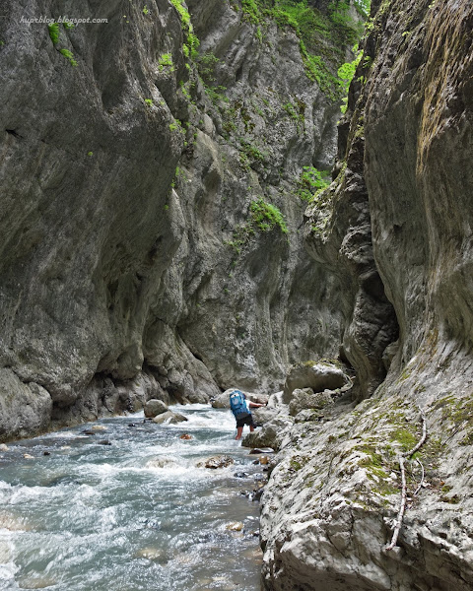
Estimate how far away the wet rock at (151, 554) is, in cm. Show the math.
Edges: (136, 552), (166, 559)
Physical span ~ 31.9 cm
Apparent span = sqrt((166 - 136)**2 + (559 - 552)**2) = 31 px
Focal length ~ 450 px
Depth = focal length * physical span / apparent span = 450 * 31.9 / 31 = 463.1 cm
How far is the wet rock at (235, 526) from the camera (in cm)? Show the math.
Edges: (225, 526), (243, 527)
Physical span ~ 22.6 cm
Apparent span = sqrt((243 - 225)**2 + (527 - 526)**2) = 18 px
Depth = focal length * physical span / apparent span = 450 * 22.6 / 18 = 565.0 cm
